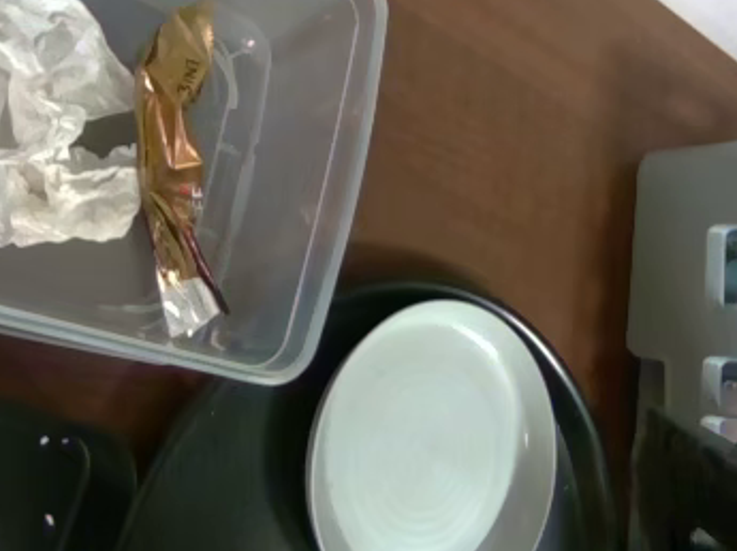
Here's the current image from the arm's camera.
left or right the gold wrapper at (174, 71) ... Left
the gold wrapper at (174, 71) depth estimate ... 33 cm
